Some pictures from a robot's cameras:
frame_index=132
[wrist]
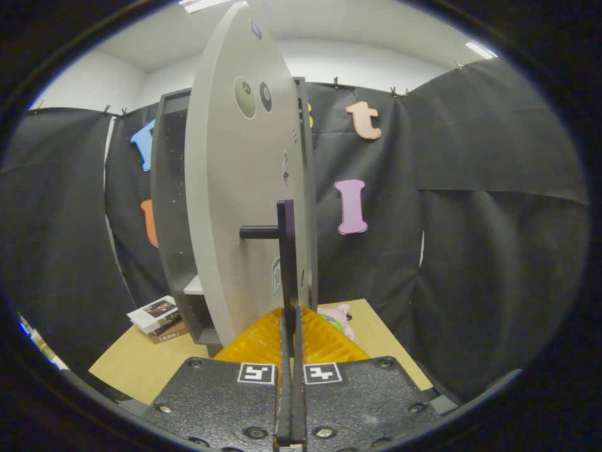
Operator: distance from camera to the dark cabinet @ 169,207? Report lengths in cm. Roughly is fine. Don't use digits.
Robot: forty-six centimetres
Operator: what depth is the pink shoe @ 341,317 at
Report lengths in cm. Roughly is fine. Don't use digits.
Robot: sixty-eight centimetres
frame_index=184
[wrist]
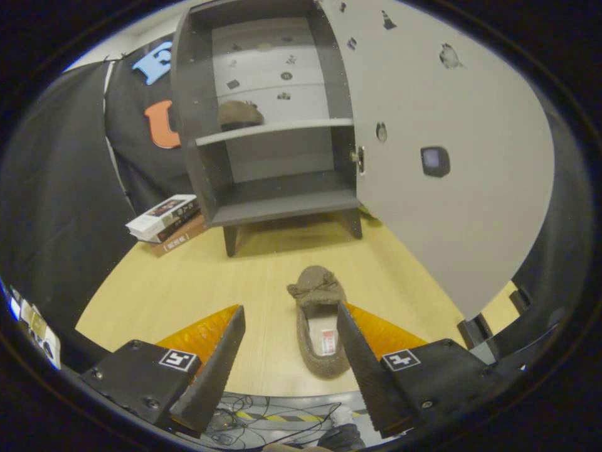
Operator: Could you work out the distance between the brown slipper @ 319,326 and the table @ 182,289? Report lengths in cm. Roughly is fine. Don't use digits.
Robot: thirty-three centimetres
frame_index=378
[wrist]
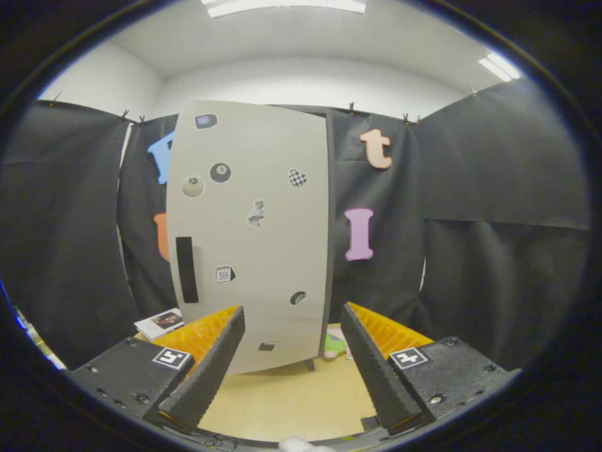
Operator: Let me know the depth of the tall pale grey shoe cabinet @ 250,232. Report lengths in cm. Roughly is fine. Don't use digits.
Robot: thirty-seven centimetres
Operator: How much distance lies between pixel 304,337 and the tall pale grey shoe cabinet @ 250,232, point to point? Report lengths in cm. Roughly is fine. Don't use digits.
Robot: thirty-four centimetres
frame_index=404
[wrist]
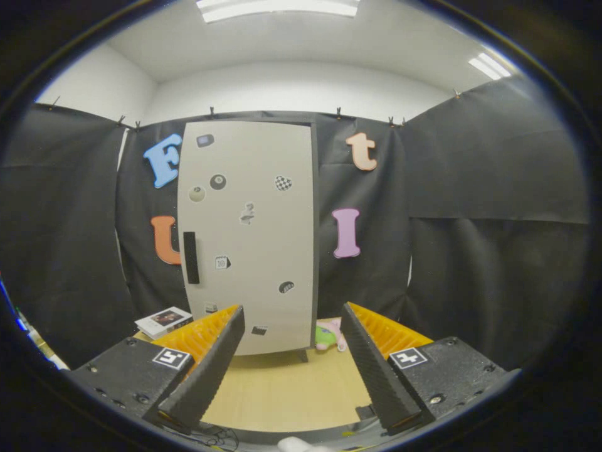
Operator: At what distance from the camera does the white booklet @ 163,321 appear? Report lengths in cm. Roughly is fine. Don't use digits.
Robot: sixty-four centimetres
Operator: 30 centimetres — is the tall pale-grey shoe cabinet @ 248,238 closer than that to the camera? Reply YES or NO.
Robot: NO
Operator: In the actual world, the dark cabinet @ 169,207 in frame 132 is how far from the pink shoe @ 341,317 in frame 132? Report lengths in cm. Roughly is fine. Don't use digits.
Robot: seventy-one centimetres
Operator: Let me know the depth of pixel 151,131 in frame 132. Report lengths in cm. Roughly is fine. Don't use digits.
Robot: eighty-three centimetres
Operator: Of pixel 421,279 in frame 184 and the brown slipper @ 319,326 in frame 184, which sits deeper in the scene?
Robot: pixel 421,279 in frame 184
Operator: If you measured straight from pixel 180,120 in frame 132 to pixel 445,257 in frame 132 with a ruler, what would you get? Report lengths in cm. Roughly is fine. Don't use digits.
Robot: one hundred thirty-one centimetres
